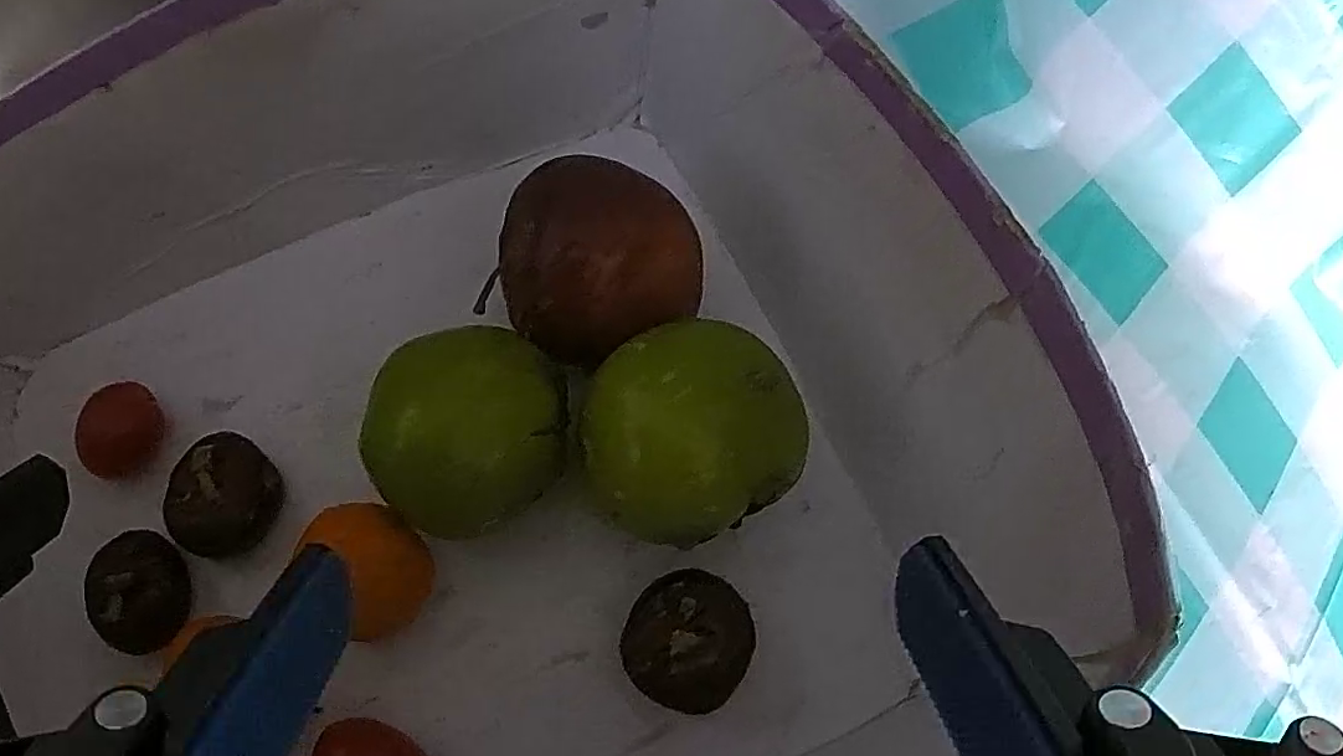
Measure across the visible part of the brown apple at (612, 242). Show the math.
Physical size ≈ 5.7 cm
Endpoints: (504, 301), (683, 204)
Size in pixels = √((683 − 504)² + (301 − 204)²) = 204 px
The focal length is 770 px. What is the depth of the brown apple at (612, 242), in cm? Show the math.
Distance from the camera = focal length × physical size ÷ size in pixels = 770 × 5.7 ÷ 204 = 21.5 cm
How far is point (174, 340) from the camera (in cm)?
24.0
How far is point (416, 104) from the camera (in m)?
0.23
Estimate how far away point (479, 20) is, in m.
0.21
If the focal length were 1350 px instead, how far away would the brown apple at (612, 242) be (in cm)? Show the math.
Distance from the camera = focal length × physical size ÷ size in pixels = 1350 × 5.7 ÷ 204 = 37.7 cm
